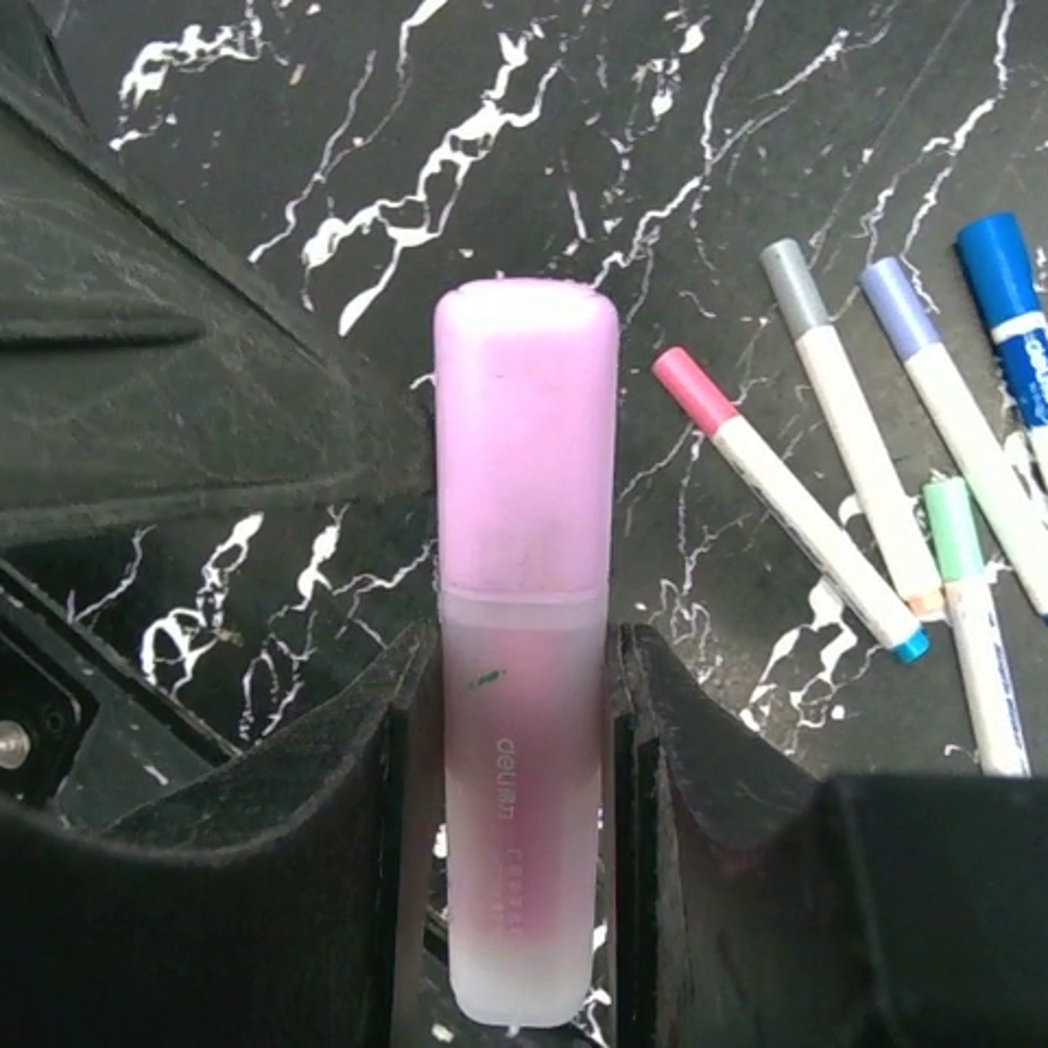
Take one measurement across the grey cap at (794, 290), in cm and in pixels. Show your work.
Actual size ≈ 3.0 cm
Edge pixels: (774, 242), (811, 329)
Size in the image = sqrt((811 - 774)^2 + (329 - 242)^2) = 95 px
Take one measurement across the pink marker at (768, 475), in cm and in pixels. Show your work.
Actual size ≈ 12.3 cm
Edge pixels: (666, 354), (920, 656)
Size in the image = sqrt((920 - 666)^2 + (656 - 354)^2) = 395 px
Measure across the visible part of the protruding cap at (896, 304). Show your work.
Actual size ≈ 3.0 cm
Edge pixels: (874, 263), (921, 349)
Size in the image = sqrt((921 - 874)^2 + (349 - 263)^2) = 98 px
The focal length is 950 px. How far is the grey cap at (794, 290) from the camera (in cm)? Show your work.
Depth = focal length * actual size / size in the image = 950 * 3.0 / 95 = 30.0 cm
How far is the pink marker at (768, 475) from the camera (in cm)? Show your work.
Depth = focal length * actual size / size in the image = 950 * 12.3 / 395 = 29.6 cm
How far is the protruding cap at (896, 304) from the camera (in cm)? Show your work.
Depth = focal length * actual size / size in the image = 950 * 3.0 / 98 = 29.1 cm
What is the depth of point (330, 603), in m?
0.351
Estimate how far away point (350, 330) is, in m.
0.345
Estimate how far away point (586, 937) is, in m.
0.149
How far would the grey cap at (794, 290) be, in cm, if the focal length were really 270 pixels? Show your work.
Depth = focal length * actual size / size in the image = 270 * 3.0 / 95 = 8.5 cm
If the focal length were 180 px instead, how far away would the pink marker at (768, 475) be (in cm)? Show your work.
Depth = focal length * actual size / size in the image = 180 * 12.3 / 395 = 5.6 cm
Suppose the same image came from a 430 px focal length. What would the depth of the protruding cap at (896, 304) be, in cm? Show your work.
Depth = focal length * actual size / size in the image = 430 * 3.0 / 98 = 13.2 cm
